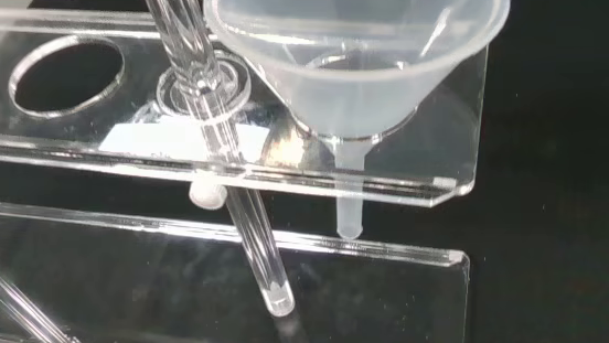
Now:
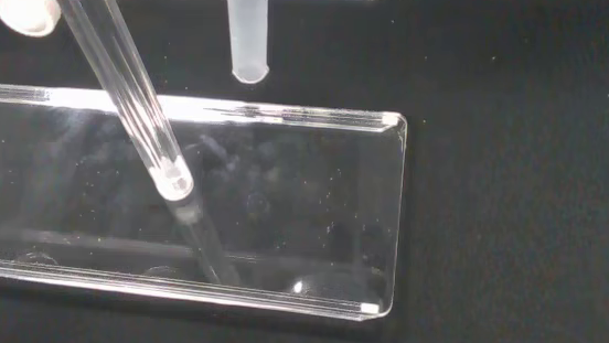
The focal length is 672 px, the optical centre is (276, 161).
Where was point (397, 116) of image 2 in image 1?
[462, 254]
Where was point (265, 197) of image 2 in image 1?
[352, 317]
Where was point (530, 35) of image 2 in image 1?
[575, 188]
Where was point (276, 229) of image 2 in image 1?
out of view
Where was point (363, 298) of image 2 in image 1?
out of view
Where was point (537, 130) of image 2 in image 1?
[581, 270]
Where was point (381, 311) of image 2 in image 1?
out of view
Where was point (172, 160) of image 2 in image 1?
[280, 285]
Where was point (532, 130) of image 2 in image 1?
[577, 270]
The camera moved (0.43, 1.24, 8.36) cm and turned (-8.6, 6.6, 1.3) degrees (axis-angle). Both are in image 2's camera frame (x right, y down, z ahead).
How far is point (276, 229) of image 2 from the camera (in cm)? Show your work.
Match in image 1: out of view, so can't triangulate
Estimated depth ≈ 29.0 cm
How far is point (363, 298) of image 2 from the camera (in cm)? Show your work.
Match in image 1: out of view, so can't triangulate
Estimated depth ≈ 27.0 cm
